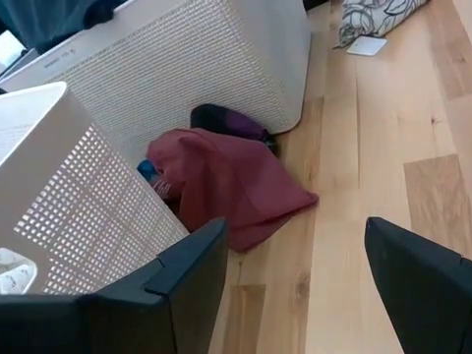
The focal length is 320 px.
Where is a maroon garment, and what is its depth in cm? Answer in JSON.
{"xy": [229, 180], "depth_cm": 32.0}
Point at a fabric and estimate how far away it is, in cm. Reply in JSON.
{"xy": [372, 16], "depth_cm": 44.1}
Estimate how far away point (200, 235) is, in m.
0.09
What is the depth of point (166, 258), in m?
0.07
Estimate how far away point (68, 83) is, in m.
0.38
